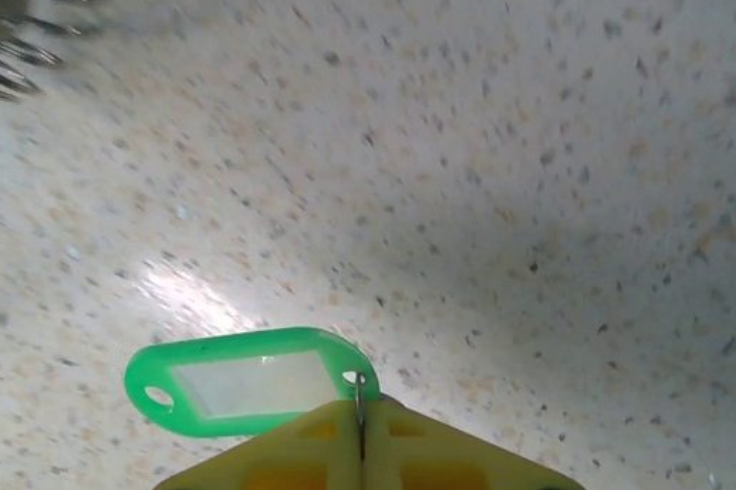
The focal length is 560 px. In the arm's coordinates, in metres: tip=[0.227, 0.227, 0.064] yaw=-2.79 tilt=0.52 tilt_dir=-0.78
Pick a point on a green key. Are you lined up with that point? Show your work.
Green key: pixel (247, 384)
Where the gripper would land: (413, 356)
Offset right in the image ≈ -0.021 m
Offset up in the image ≈ 0.006 m (measured in the arm's xy plane; from this camera angle, the point appears below the landing spot)
Image right, in the arm's axes = (cos(yaw), sin(yaw)) = (cos(-2.79), sin(-2.79)) = (-0.939, -0.344)
Image up, in the arm's axes = (-sin(yaw), cos(yaw)) = (0.344, -0.939)
Move = offset right * image right + offset up * image up = -0.021 * (-0.939, -0.344) + 0.006 * (0.344, -0.939) = (0.022, 0.002) m
Target = tip + move = (0.227, 0.227) + (0.022, 0.002) = (0.249, 0.229) m
Length of the move = sqrt(0.022^2 + 0.002^2) = 0.022 m
Lined up (within 0.02 m)? 0.022 >= 0.02, so no
